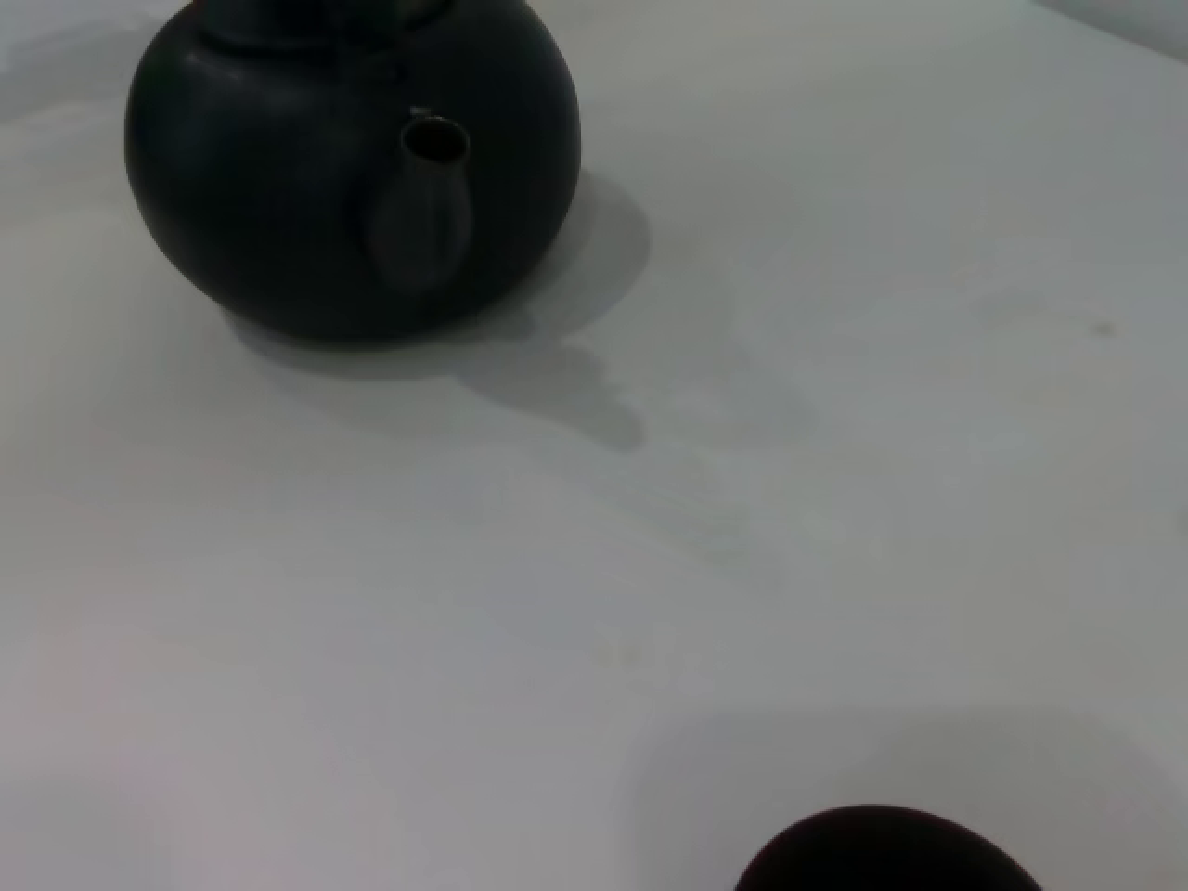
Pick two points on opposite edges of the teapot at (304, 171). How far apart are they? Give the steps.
True span ~ 12.5 cm
Edges: (129, 171), (578, 171)
Apparent span = 578 - 129 = 449 px
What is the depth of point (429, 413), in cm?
31.5
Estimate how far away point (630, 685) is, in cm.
24.1
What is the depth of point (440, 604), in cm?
26.3
